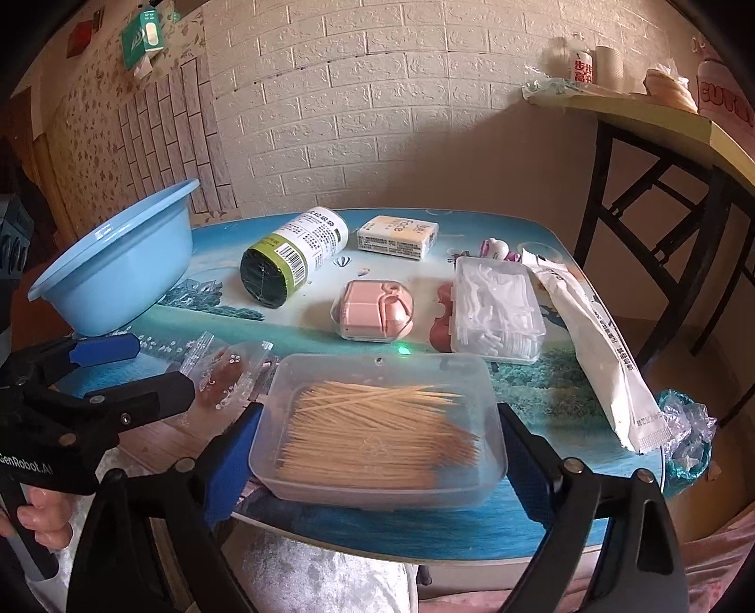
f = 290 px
Question: Suppose the long white sachet located at (599,349) was accidentally set down in the tissue pack's spot. To return it, should it go left or right in this view?
Answer: Right

Question: Is the tissue pack the wrong answer to 'which is more to the right in this image, the tissue pack or the long white sachet located at (599,349)?'
Answer: Yes

Question: If the picture were mirrored top-to-bottom, would the long white sachet located at (599,349) then sit nearer the top edge than the tissue pack?
Answer: Yes

